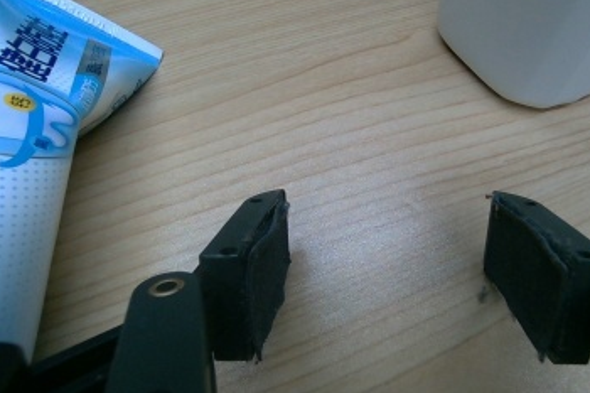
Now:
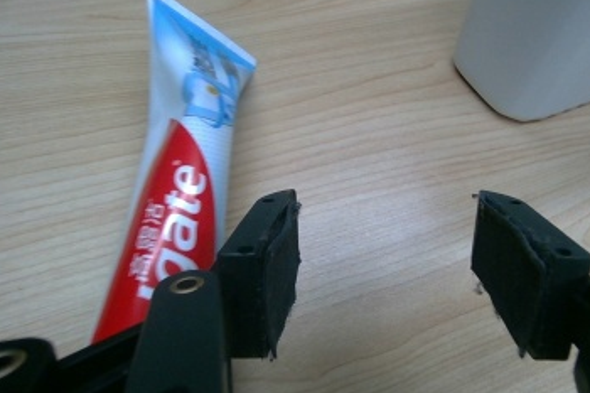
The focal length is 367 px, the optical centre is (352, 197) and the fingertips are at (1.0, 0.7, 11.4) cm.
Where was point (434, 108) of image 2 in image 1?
[410, 99]
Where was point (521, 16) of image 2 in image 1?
out of view
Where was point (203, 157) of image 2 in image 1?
out of view
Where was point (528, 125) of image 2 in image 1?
[550, 113]
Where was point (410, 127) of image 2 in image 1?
[375, 130]
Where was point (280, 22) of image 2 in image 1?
out of view
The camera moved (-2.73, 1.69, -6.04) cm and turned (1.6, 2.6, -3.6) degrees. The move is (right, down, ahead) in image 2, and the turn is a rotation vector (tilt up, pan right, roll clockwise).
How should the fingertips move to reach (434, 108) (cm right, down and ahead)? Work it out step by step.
Match in image 1: (410, 99)
Lens distortion: small
With the camera's turn undone = (410, 99) rotated by (-1.6, -2.6, 3.6) degrees = (398, 114)
Shift in x = 398 - 434 = -36 px
Pixels from centre = 398 - 352 = 46 px
Depth = (focal length * move right - pixels from centre * move ahead) / shift = (367 * (-2.73) - 46 * (-6.04)) / (-36) = (-1001.91 - (-277.84)) / (-36) = -724.07 / (-36) = 20.1 cm
Right of the camera = (x - centre x) * depth / focal length = (434 - 352) * 20.1 / 367 = 4.5 cm
Down from the camera = (y - centre y) * depth / focal length = (108 - 197) * 20.1 / 367 = -4.9 cm
From the fingertips = (right, down, depth) - fingertips = (4.5, -4.9, 20.1) - (1.0, 0.7, 11.4) = (3.5, -5.6, 8.7) cm
Between the fingers? no
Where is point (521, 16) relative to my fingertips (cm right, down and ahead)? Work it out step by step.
Match in image 1: out of view, so can't triangulate
Estimated depth ~ 16.6 cm
Right of the camera = (x - centre x) * depth / focal length = (521 - 352) * 16.6 / 367 = 7.6 cm
Down from the camera = (y - centre y) * depth / focal length = (16 - 197) * 16.6 / 367 = -8.2 cm
From the fingertips = (right, down, depth) - fingertips = (7.6, -8.2, 16.6) - (1.0, 0.7, 11.4) = (6.6, -8.9, 5.2) cm
Between the fingers? no
